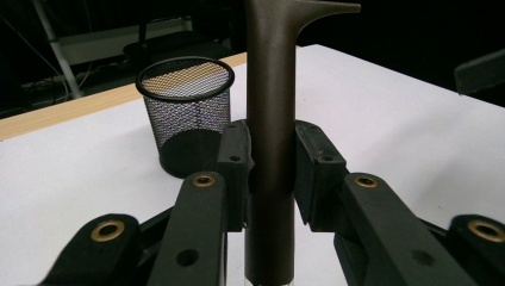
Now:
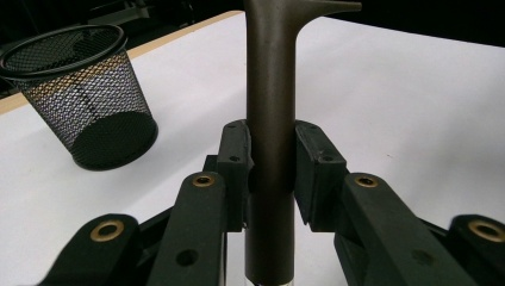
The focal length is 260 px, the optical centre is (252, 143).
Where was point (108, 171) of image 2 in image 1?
hidden
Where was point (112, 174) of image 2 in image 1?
hidden
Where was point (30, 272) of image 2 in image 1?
hidden
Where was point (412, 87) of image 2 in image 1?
[457, 144]
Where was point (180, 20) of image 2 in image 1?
[218, 36]
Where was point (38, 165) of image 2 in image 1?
[130, 164]
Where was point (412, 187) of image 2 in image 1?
hidden
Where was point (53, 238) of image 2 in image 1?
hidden
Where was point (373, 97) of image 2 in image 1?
[421, 147]
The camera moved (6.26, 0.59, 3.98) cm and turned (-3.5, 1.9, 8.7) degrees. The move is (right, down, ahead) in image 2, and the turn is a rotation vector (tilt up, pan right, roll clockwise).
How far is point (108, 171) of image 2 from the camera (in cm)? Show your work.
Match in image 1: hidden, so can't triangulate
Depth by eye ~ 23.3 cm
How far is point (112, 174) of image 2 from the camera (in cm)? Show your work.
Match in image 1: hidden, so can't triangulate
Depth by eye ~ 22.9 cm
